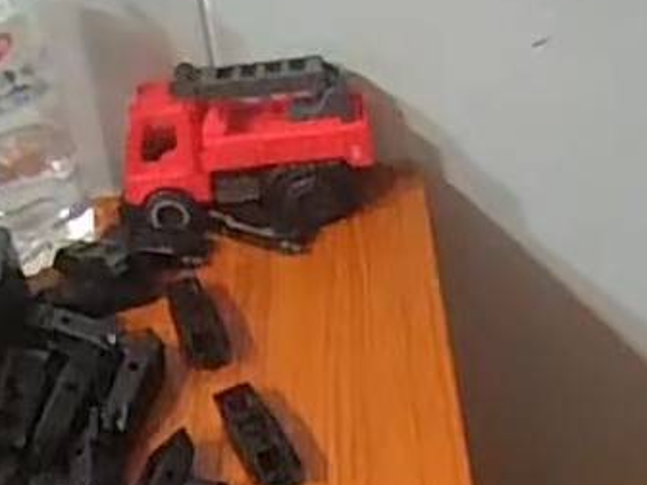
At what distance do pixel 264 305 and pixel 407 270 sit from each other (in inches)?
3.36

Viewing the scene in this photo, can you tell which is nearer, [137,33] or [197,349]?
[197,349]

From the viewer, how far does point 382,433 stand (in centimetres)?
54.0

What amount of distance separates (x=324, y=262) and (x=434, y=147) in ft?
0.413

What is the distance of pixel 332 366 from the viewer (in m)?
0.576

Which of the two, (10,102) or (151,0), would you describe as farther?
(151,0)

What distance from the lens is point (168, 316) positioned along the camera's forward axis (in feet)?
2.019

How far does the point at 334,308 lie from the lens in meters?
0.614

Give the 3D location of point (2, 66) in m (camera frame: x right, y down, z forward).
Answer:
(-0.164, -0.090, 0.602)

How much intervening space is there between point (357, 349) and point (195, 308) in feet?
0.294

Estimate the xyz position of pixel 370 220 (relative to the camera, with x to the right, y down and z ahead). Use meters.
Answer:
(0.027, -0.013, 0.667)

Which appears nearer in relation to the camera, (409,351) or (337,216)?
(409,351)

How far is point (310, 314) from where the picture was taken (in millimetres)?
608

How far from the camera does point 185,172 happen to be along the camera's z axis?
66.2 cm

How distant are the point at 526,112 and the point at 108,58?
31.5cm

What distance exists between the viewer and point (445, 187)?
0.716 m

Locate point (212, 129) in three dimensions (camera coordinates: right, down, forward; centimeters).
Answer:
(-6.2, -6.4, 65.9)

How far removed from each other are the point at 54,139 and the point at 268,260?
5.57 inches

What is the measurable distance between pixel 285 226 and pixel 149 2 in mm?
156

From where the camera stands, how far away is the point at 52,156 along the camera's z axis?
67.7 cm

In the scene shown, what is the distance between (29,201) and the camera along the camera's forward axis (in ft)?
2.219
